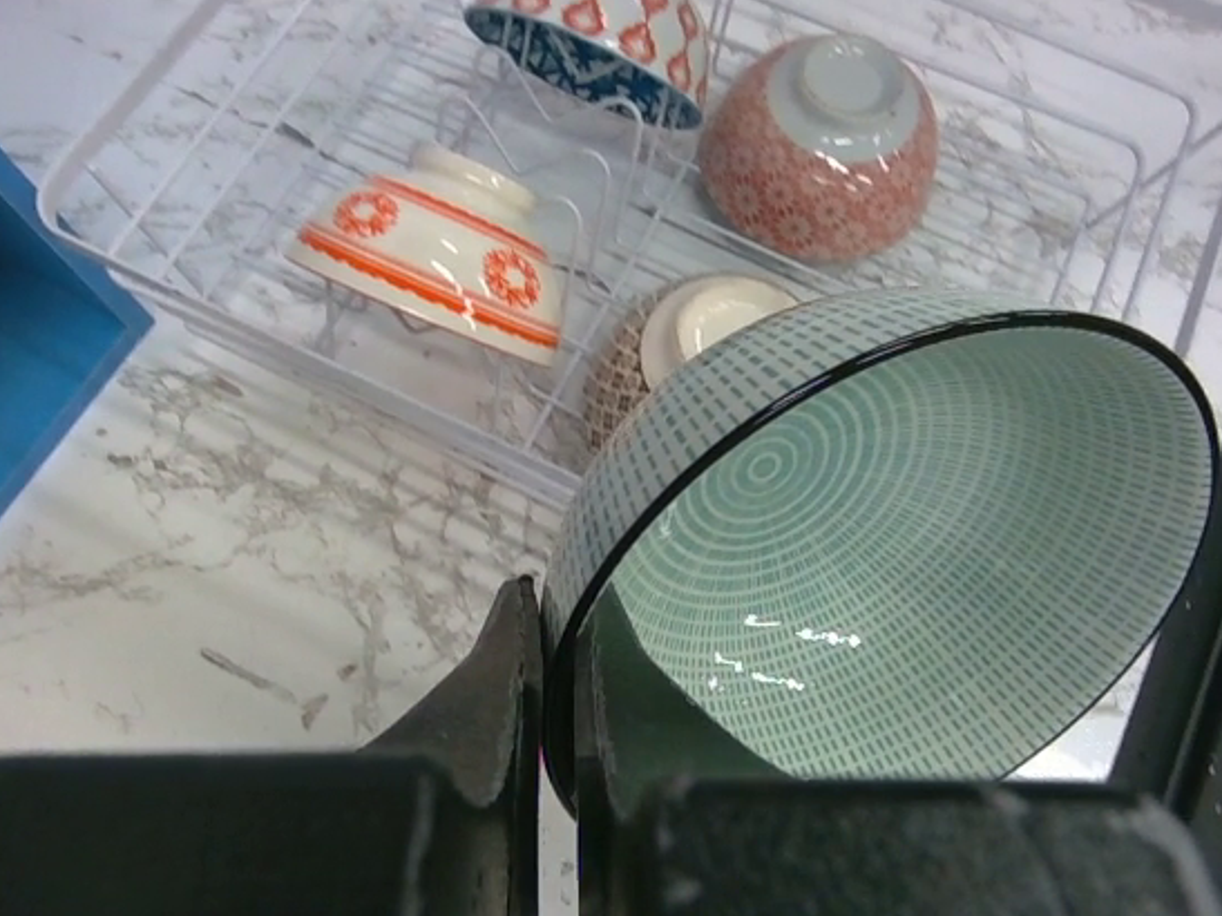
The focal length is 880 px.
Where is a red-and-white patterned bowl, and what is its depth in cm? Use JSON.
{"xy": [820, 141], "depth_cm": 38.5}
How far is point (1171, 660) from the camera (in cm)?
38.5
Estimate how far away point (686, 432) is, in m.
0.108
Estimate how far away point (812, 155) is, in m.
0.387
